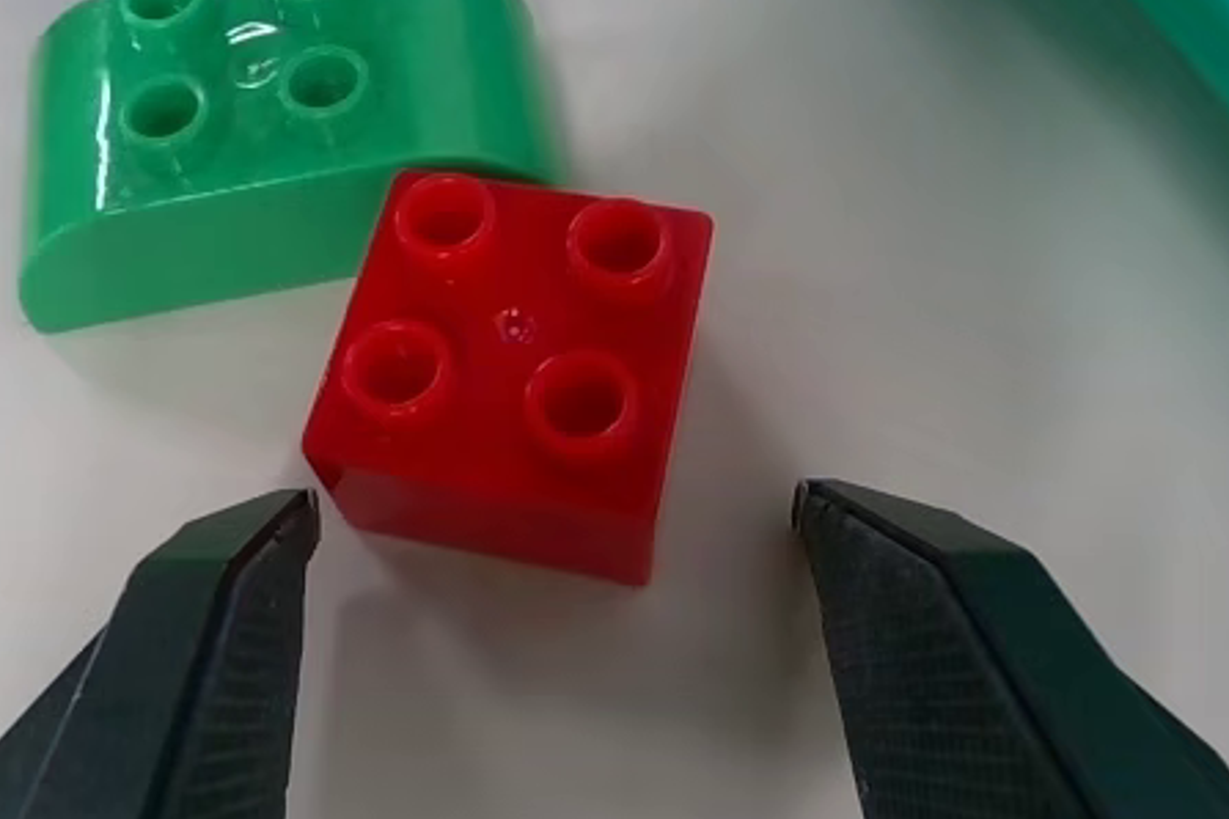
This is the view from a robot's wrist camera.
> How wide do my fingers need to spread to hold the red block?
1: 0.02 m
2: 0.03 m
2
